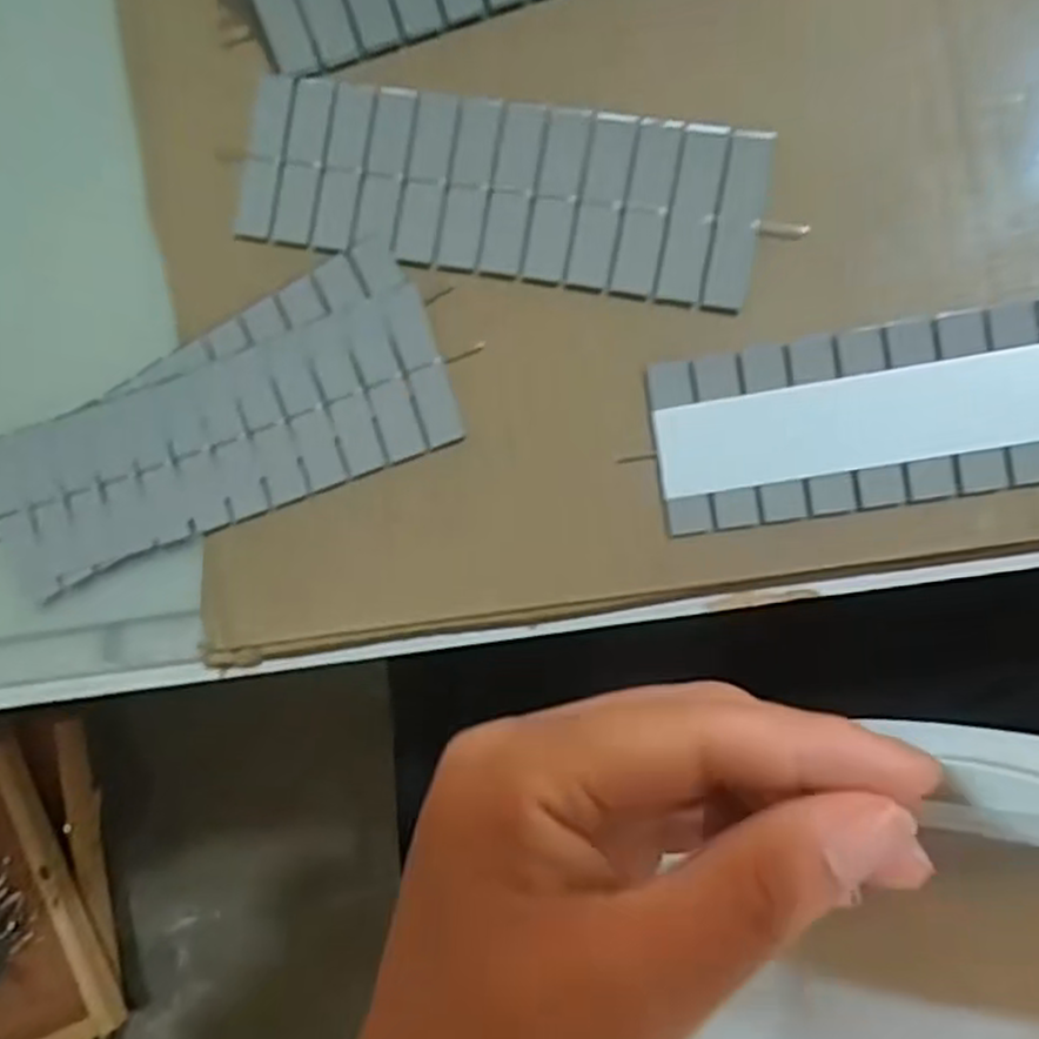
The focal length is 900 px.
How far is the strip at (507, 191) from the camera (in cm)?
21.2
